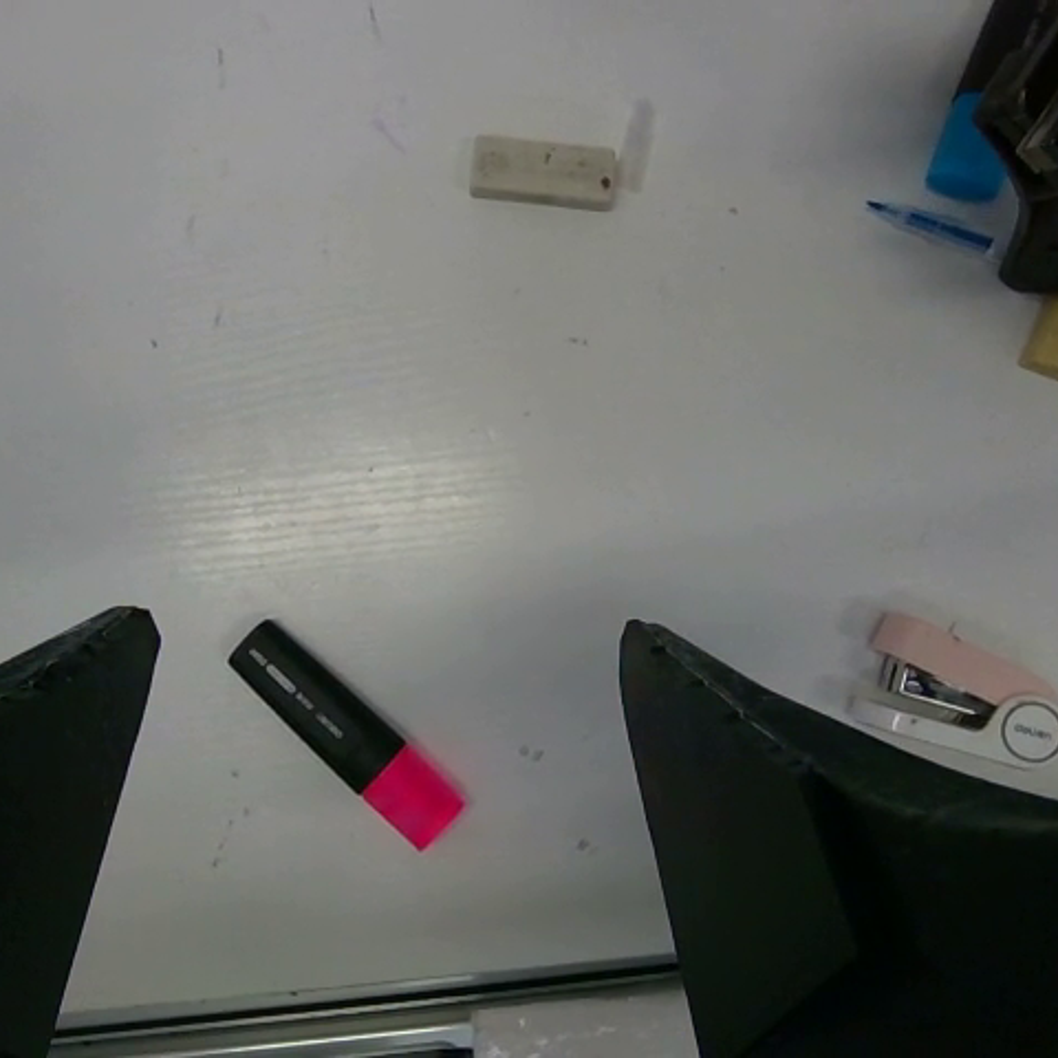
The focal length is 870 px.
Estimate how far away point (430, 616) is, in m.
0.338
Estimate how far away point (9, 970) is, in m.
0.101
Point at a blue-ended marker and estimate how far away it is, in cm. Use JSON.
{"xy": [953, 232], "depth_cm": 32.3}
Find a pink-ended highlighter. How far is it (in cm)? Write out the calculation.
Pixel: (320, 710)
Edges: (244, 639), (446, 826)
Size in the image = √((446 − 244)² + (826 − 639)²) = 275 px
Actual size ≈ 10.4 cm
Distance = focal length × actual size ÷ size in the image = 870 × 10.4 ÷ 275 = 32.9 cm
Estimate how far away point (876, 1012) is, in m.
0.069
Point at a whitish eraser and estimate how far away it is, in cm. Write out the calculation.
Pixel: (512, 170)
Edges: (472, 165), (614, 180)
Size in the image = √((614 − 472)² + (180 − 165)²) = 143 px
Actual size ≈ 5.4 cm
Distance = focal length × actual size ÷ size in the image = 870 × 5.4 ÷ 143 = 32.9 cm
